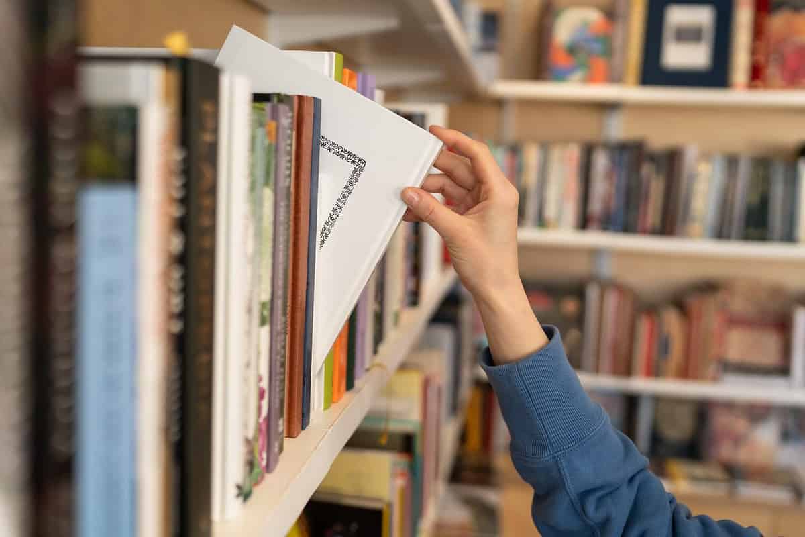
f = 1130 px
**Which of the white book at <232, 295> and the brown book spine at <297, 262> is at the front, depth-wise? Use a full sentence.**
Comparing how far the white book at <232, 295> and the brown book spine at <297, 262> are from the camera, the nearer is the white book.

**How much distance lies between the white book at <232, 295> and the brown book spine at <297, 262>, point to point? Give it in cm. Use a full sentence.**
Going straight from the white book at <232, 295> to the brown book spine at <297, 262> covers 12.2 cm.

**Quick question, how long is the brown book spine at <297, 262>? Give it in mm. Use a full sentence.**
Measured end to end, the brown book spine at <297, 262> is approximately 217 mm.

